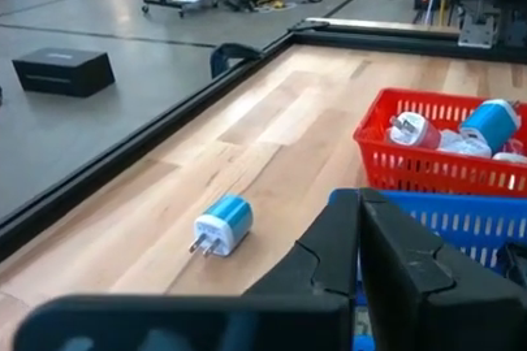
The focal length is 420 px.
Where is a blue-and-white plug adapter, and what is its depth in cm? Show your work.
Position in the image: (225, 222)
Edges: (200, 249), (246, 203)
Apparent size = sqrt((246 - 200)**2 + (249 - 203)**2) = 65 px
Physical size ~ 4.7 cm
Distance = focal length * physical size / apparent size = 420 * 4.7 / 65 = 30.4 cm
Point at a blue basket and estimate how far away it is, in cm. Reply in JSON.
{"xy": [479, 222], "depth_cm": 27.4}
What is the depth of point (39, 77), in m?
2.70
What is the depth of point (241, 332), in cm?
3.5
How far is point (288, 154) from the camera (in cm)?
43.3
